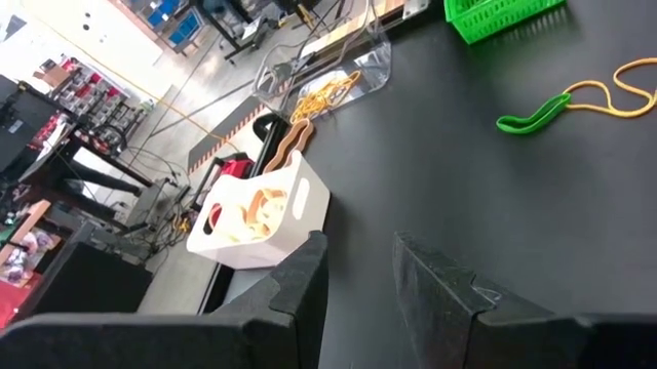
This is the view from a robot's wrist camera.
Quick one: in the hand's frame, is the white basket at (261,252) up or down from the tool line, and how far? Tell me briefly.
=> Go 16.9 centimetres down.
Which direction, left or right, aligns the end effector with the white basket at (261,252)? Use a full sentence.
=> Aligning the TCP with the white basket at (261,252) requires a shift to the left.
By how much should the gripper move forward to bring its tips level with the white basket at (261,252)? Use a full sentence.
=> Ignoring sideways offset, the white basket at (261,252) is ahead of the fingertips along the gripper's pointing direction by 27.6 centimetres.
